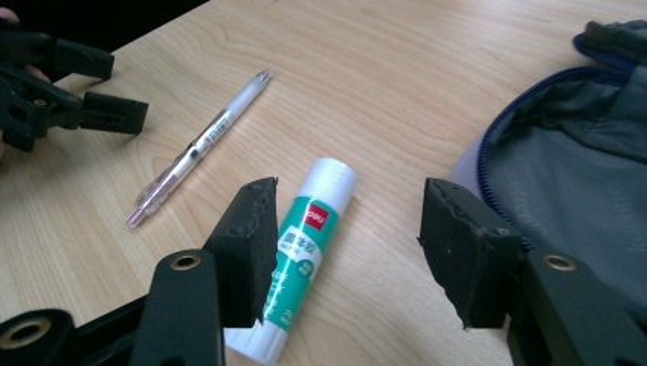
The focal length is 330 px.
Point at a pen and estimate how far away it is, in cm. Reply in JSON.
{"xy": [156, 192], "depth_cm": 19.3}
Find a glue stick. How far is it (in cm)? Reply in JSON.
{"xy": [319, 203], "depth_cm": 15.5}
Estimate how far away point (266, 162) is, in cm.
20.8
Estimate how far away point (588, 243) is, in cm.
13.7
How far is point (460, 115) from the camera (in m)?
0.208
